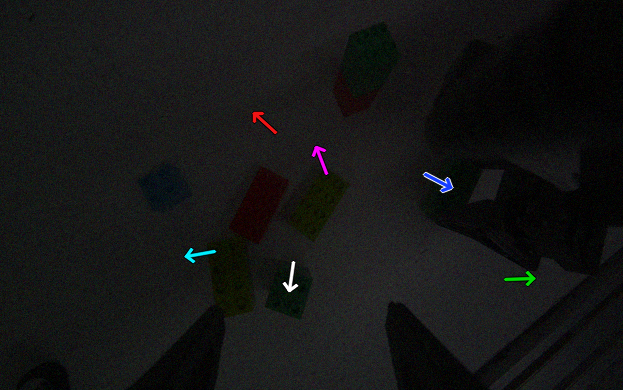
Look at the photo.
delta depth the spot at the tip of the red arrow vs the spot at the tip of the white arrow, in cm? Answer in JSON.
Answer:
{"result_cm": 5.9}
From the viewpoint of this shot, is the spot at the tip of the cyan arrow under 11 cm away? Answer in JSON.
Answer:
{"result": false}
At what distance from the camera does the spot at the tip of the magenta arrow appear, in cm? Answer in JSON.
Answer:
{"result_cm": 23.9}
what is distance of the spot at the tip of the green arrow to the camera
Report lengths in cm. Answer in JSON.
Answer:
{"result_cm": 23.5}
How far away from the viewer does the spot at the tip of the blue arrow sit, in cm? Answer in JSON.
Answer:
{"result_cm": 21.7}
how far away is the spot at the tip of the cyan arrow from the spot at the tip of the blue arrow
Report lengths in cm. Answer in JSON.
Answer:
{"result_cm": 26.8}
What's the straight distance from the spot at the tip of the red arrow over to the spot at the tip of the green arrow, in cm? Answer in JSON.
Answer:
{"result_cm": 34.5}
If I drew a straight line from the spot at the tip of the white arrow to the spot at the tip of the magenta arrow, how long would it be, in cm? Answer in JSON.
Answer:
{"result_cm": 13.7}
